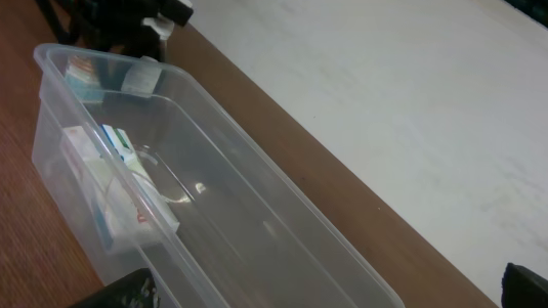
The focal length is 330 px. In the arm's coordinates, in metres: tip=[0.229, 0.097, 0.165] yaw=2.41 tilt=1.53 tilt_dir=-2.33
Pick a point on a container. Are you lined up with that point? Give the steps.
Container: pixel (269, 284)
Going straight down, the gripper lands: below the picture
Gap right in the picture ~ 0.055 m
Gap up in the picture ~ 0.159 m
Picture right, in the arm's axes = (cos(yaw), sin(yaw)) = (cos(2.41), sin(2.41)) = (-0.744, 0.668)
Picture up, in the arm's axes = (-sin(yaw), cos(yaw)) = (-0.668, -0.744)
Move = gap right * picture right + gap up * picture up = 0.055 * (-0.744, 0.668) + 0.159 * (-0.668, -0.744) = (-0.147, -0.082) m
Target = tip + move = (0.229, 0.097) + (-0.147, -0.082) = (0.082, 0.015) m
Distance to move = sqrt((-0.147)**2 + (-0.082)**2) = 0.168 m
Lined up (within 0.02 m)? 0.168 >= 0.02, so no
